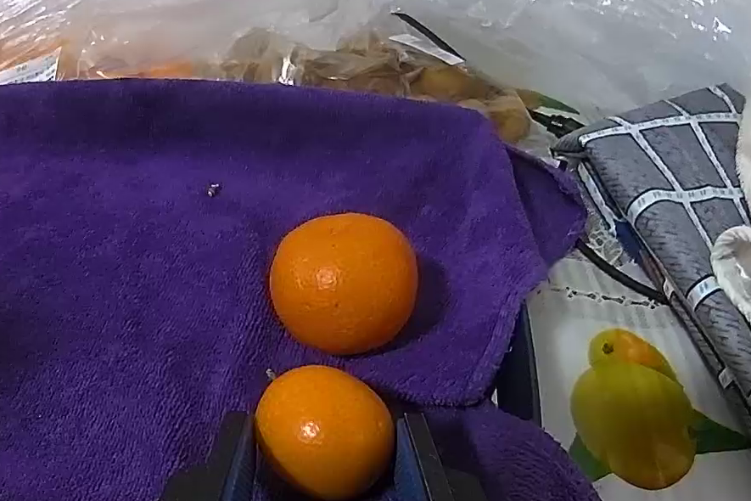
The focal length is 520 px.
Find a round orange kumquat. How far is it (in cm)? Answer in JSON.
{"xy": [325, 432], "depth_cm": 10.8}
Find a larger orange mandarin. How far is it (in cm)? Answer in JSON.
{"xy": [344, 284], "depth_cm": 13.6}
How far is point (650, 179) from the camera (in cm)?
17.6
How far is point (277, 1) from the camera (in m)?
0.22
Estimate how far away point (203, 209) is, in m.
0.20
